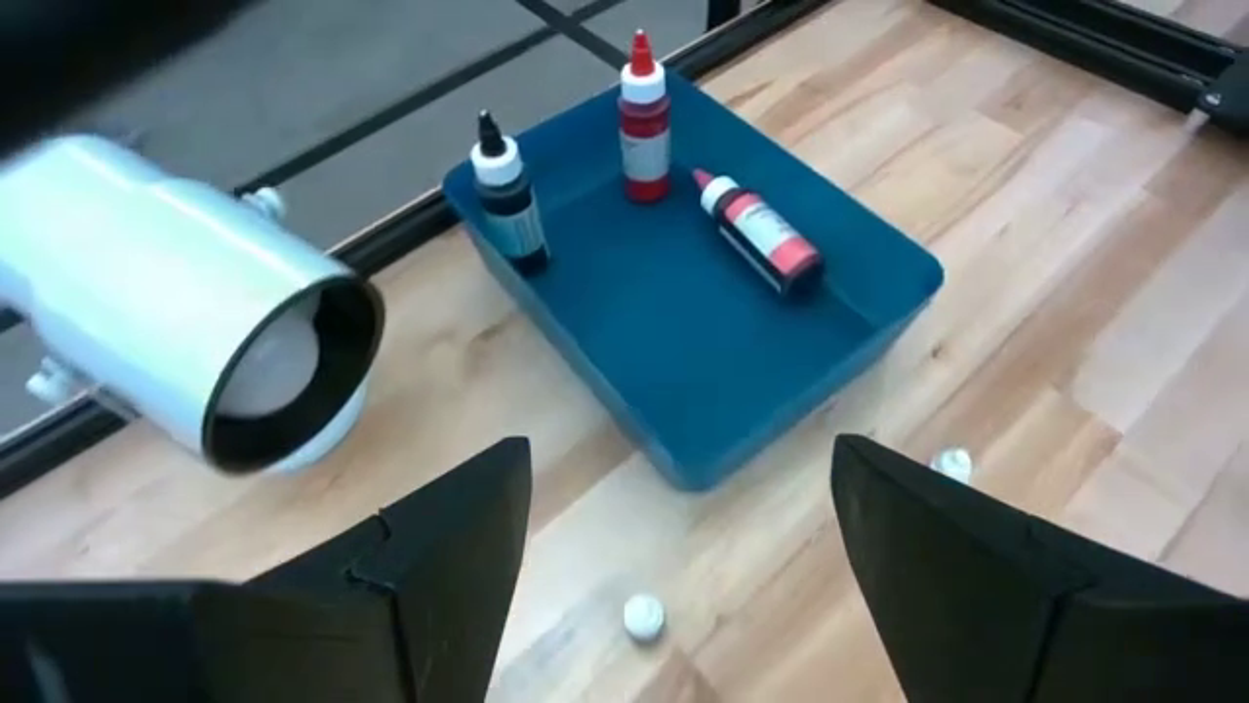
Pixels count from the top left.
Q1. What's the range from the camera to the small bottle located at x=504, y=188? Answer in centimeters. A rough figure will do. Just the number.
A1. 37

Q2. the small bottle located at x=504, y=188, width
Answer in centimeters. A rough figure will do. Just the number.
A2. 3

